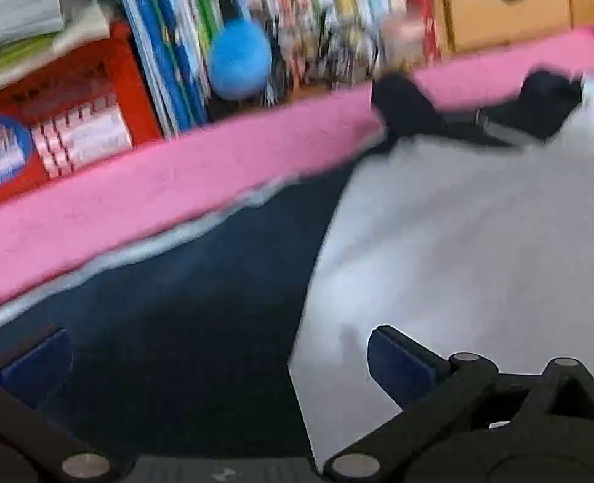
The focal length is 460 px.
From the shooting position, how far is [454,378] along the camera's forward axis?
9.0cm

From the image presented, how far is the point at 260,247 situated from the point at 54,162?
11.73 inches

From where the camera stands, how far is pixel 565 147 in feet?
0.869

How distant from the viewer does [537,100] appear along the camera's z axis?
1.036 feet

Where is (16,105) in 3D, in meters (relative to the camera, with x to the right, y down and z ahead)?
(-0.272, -0.134, 0.377)

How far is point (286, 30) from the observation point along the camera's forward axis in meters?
0.469

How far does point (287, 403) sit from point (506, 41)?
54.5cm

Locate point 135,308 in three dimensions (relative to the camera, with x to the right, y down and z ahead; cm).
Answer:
(-8.1, 3.5, 22.1)

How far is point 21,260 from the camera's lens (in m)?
0.309

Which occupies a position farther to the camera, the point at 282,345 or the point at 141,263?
the point at 141,263

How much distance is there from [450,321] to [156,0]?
0.395m

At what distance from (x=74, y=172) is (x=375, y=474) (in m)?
0.450

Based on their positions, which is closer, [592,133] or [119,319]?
[119,319]

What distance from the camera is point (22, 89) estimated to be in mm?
369

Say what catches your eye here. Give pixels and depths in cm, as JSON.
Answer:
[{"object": "pink cloth", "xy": [77, 215], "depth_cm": 35.4}, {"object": "red crate", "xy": [9, 142], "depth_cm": 39.2}]

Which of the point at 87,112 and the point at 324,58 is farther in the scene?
the point at 324,58

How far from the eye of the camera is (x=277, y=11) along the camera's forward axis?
0.459m

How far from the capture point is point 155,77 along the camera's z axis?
1.396 feet
